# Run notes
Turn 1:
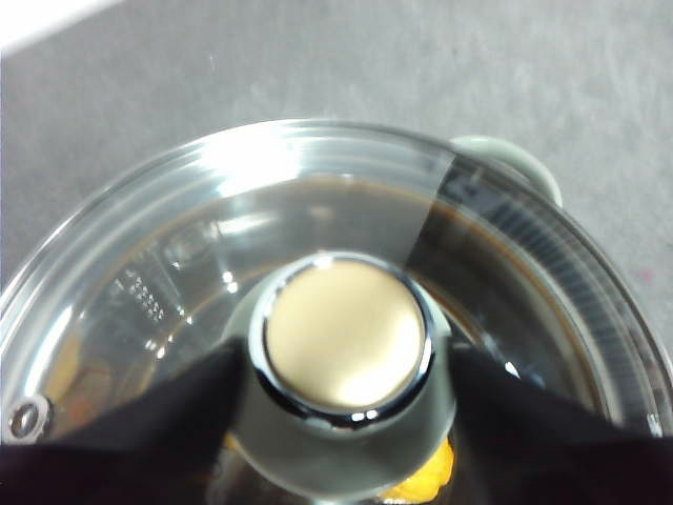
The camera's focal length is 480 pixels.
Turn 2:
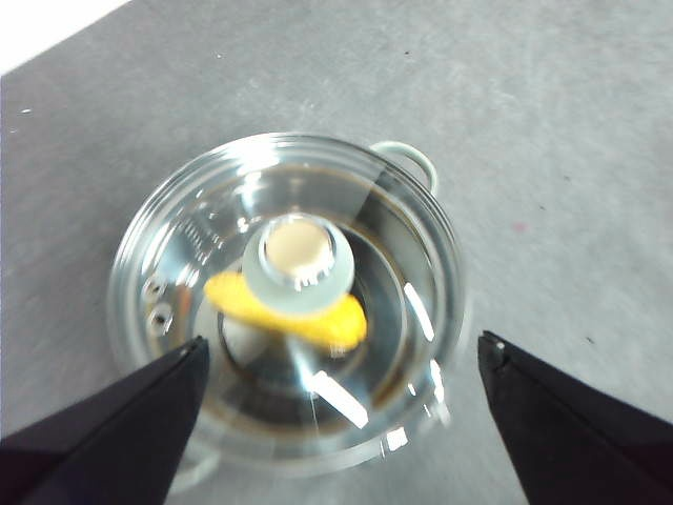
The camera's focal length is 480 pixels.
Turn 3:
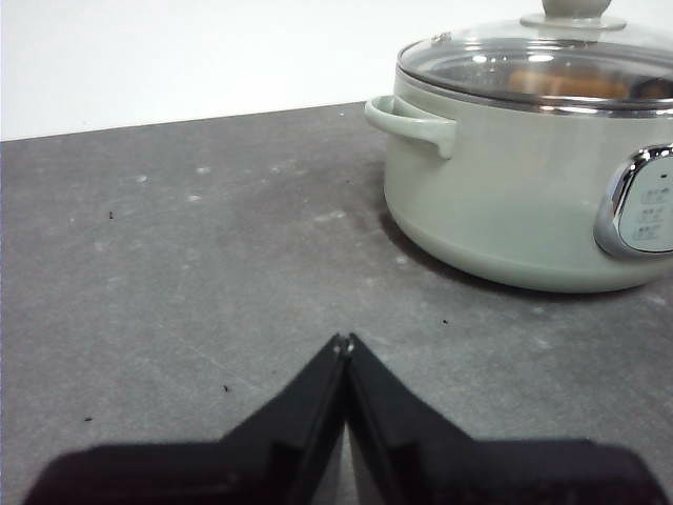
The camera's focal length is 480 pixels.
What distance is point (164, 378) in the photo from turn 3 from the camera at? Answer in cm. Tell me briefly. Looks like 28.3 cm.
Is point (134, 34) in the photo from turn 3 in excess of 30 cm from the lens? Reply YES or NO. YES
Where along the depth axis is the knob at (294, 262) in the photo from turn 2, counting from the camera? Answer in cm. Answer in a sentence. It's roughly 28.1 cm from the lens.
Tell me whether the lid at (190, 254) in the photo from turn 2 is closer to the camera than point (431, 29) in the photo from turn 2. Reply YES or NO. YES
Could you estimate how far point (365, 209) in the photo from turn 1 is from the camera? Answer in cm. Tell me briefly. Somewhere near 23.3 cm.
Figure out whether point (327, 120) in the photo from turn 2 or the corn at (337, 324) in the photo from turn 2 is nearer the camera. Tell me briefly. the corn at (337, 324) in the photo from turn 2
